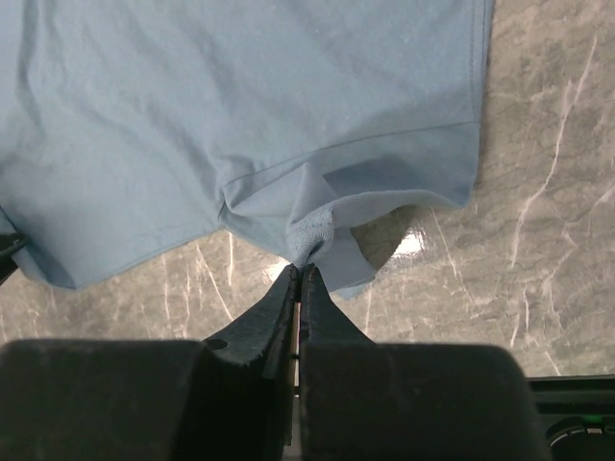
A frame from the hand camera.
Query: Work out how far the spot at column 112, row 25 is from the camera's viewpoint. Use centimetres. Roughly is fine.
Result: 32 centimetres
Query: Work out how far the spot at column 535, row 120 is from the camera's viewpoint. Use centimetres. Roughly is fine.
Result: 21 centimetres
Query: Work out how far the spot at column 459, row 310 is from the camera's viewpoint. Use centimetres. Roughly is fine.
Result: 26 centimetres
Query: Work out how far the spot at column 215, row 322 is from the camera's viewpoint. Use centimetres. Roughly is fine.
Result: 36 centimetres
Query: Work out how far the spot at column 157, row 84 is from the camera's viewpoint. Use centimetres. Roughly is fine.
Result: 32 centimetres
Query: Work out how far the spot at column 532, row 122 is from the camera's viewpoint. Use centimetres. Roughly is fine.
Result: 21 centimetres
